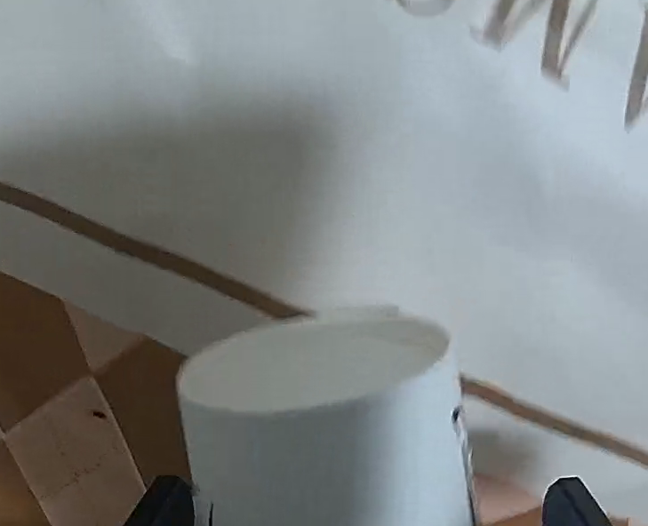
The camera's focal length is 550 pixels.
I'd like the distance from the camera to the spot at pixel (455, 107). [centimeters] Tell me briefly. The spot at pixel (455, 107) is at a depth of 11.5 cm.
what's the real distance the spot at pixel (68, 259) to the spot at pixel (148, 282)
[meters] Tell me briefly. From the spot at pixel (68, 259) to the spot at pixel (148, 282) it is 0.025 m.
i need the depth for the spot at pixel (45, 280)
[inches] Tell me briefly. Seen from the camera, the spot at pixel (45, 280) lies at a depth of 5.5 in.
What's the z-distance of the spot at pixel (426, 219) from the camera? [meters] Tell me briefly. The estimated depth of the spot at pixel (426, 219) from the camera is 0.124 m.
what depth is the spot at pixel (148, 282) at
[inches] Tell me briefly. The spot at pixel (148, 282) lies at roughly 5.4 in from the camera.
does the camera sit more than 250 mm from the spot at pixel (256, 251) No.
